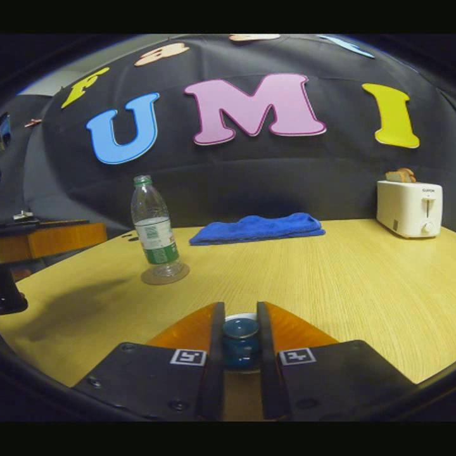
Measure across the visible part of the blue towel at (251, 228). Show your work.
Actual size ≈ 33.9 cm
Edge pixels: (196, 234), (320, 222)
Size in pixels = sqrt((320 - 196)^2 + (234 - 222)^2) = 125 px
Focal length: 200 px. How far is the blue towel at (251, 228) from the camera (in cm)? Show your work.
Depth = focal length * actual size / size in pixels = 200 * 33.9 / 125 = 54.2 cm
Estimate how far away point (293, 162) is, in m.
0.53
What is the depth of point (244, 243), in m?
0.51
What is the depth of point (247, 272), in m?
0.36
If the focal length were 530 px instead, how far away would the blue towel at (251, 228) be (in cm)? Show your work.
Depth = focal length * actual size / size in pixels = 530 * 33.9 / 125 = 143.7 cm
